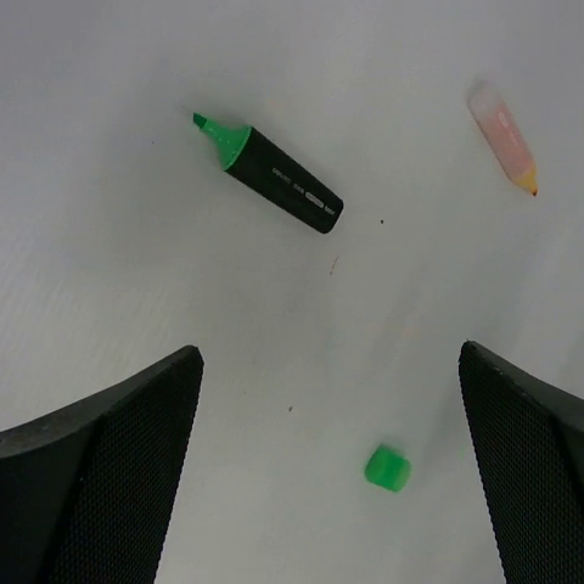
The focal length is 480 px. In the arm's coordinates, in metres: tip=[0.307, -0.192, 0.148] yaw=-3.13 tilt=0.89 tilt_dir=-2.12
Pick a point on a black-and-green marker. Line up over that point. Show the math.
Black-and-green marker: pixel (250, 157)
Going straight down, the gripper lands at: (192, 295)
Gap right in the image ≈ 0.027 m
Gap up in the image ≈ 0.073 m
Image right, in the arm's axes = (cos(yaw), sin(yaw)) = (cos(-3.13), sin(-3.13)) = (-1.000, -0.012)
Image up, in the arm's axes = (-sin(yaw), cos(yaw)) = (0.012, -1.000)
Move = gap right × image right + gap up × image up = 0.027 × (-1.000, -0.012) + 0.073 × (0.012, -1.000) = (-0.026, -0.073) m
Goal = tip + move = (0.307, -0.192) + (-0.026, -0.073) = (0.281, -0.265) m
Distance to move = √((-0.026)² + (-0.073)²) = 0.077 m
Already lined up (within 0.02 m)? 0.077 ≥ 0.02, so no
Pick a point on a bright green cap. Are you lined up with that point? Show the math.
Bright green cap: pixel (388, 469)
Going straight down, the gripper lands at: (192, 295)
Gap right in the image ≈ 0.139 m
Gap up in the image ≈ -0.145 m
Image right, in the arm's axes = (cos(yaw), sin(yaw)) = (cos(-3.13), sin(-3.13)) = (-1.000, -0.012)
Image up, in the arm's axes = (-sin(yaw), cos(yaw)) = (0.012, -1.000)
Move = gap right × image right + gap up × image up = 0.139 × (-1.000, -0.012) + (-0.145) × (0.012, -1.000) = (-0.141, 0.143) m
Goal = tip + move = (0.307, -0.192) + (-0.141, 0.143) = (0.166, -0.049) m
Distance to move = √((-0.141)² + 0.143²) = 0.201 m
Lined up (within 0.02 m)? 0.201 ≥ 0.02, so no
